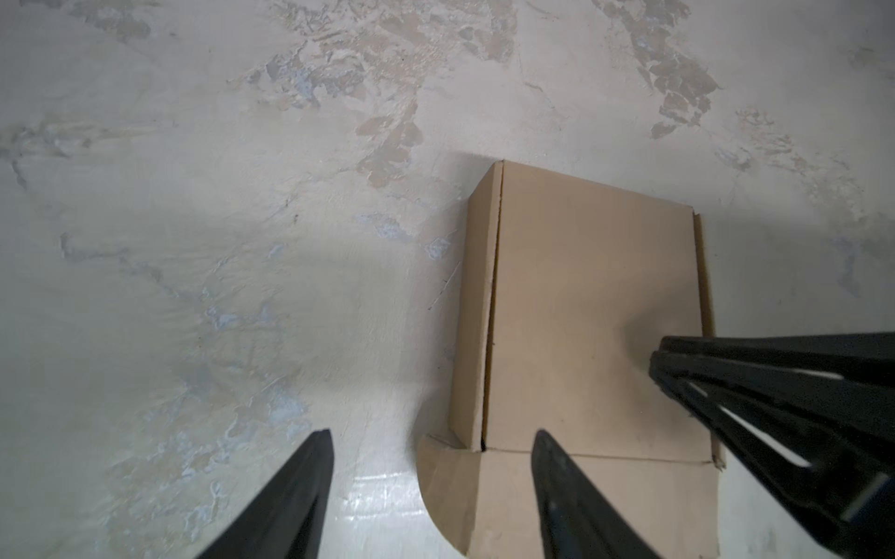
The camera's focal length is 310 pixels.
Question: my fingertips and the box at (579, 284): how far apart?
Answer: 135 mm

